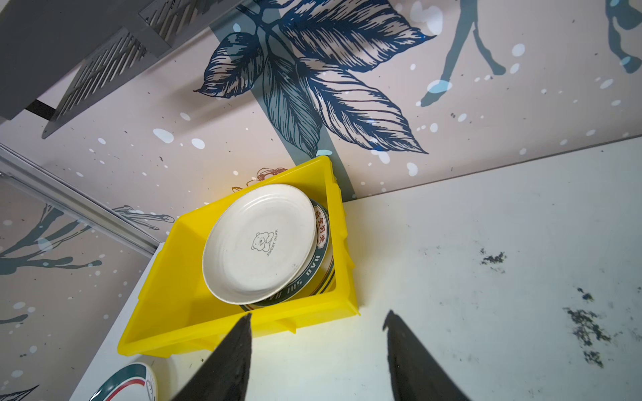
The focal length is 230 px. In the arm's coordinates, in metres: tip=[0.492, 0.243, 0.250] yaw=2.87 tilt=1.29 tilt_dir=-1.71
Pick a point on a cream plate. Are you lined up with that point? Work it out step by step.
Cream plate: at (261, 240)
Spot straight below the gripper: (409, 396)
Error right in the image ≈ -0.178 m
Error up in the image ≈ 0.194 m
Image right, in the arm's axes = (cos(yaw), sin(yaw)) = (cos(2.87), sin(2.87)) = (-0.963, 0.268)
Image up, in the arm's axes = (-sin(yaw), cos(yaw)) = (-0.268, -0.963)
Move = error right × image right + error up × image up = -0.178 × (-0.963, 0.268) + 0.194 × (-0.268, -0.963) = (0.119, -0.235) m
New position = tip + move = (0.492, 0.243) + (0.119, -0.235) = (0.611, 0.008) m
Distance to move = √(0.119² + (-0.235)²) = 0.263 m
Lined up (within 0.02 m)? 0.263 ≥ 0.02, so no
